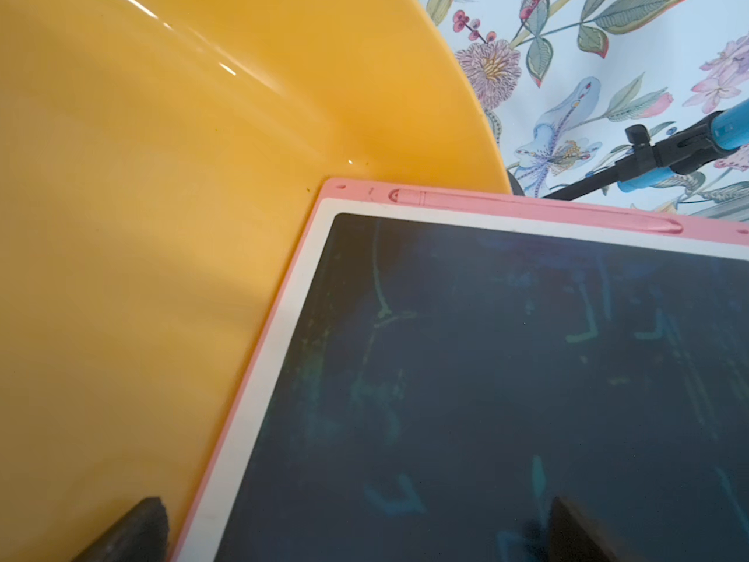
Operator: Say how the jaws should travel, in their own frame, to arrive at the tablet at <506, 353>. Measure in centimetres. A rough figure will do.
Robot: right 5 cm, up 2 cm and forward 4 cm
